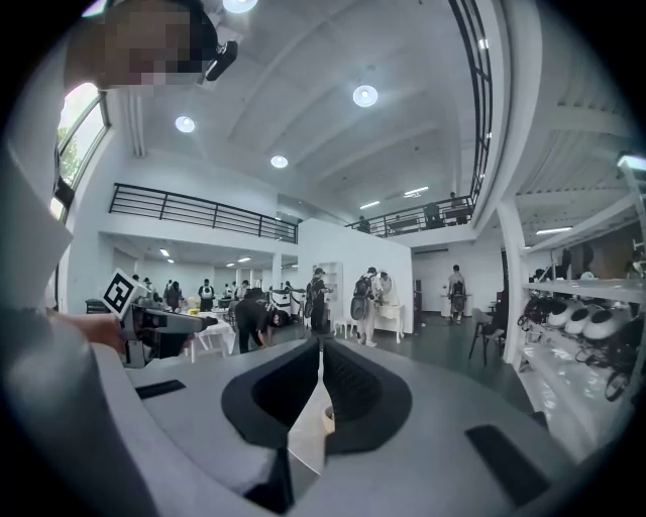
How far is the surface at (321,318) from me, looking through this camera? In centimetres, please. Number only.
370.7
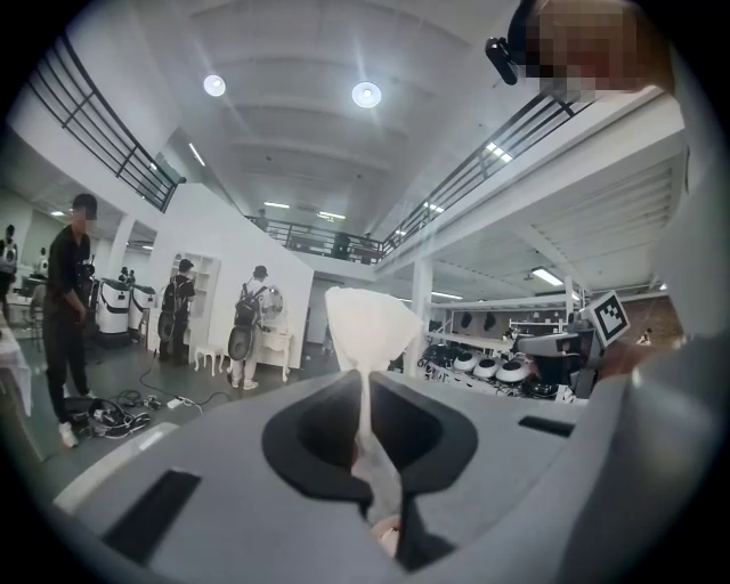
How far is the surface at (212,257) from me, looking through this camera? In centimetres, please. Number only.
255.5
